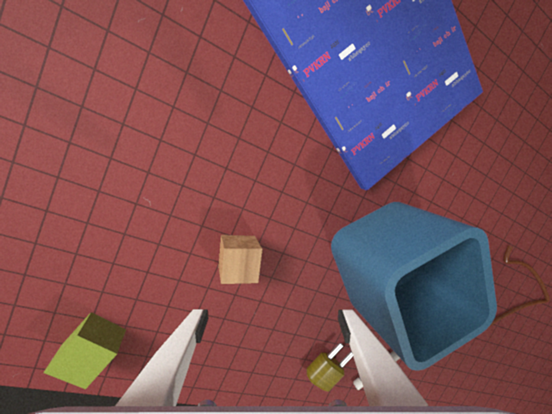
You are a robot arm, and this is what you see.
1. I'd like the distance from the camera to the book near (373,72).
About 20.3 cm
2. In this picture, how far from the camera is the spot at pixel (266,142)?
About 20.4 cm
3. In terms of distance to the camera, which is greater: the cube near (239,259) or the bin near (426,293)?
The bin
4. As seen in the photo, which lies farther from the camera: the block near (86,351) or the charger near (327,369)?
The charger
